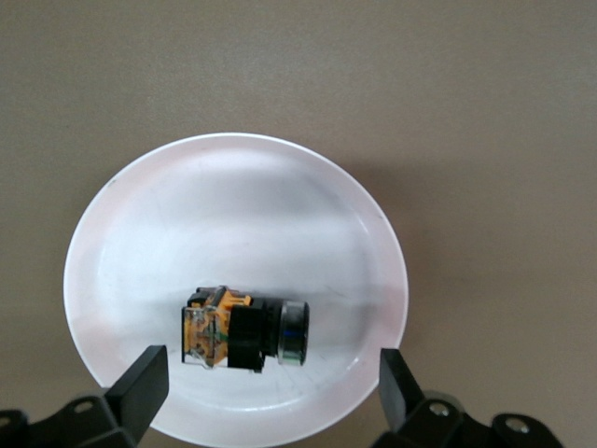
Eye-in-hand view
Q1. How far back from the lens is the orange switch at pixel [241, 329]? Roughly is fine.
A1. 19 centimetres.

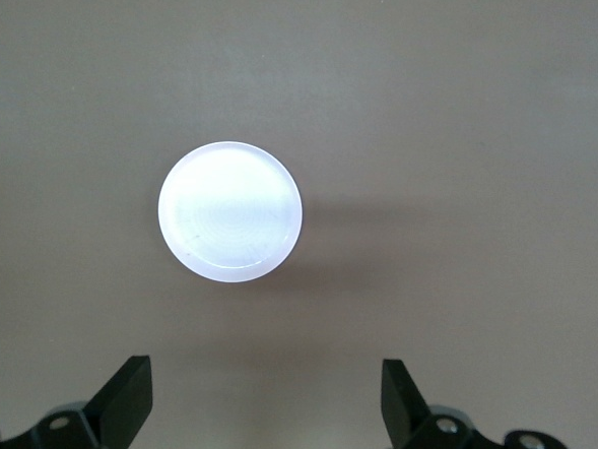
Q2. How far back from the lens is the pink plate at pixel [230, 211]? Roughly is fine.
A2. 52 centimetres.

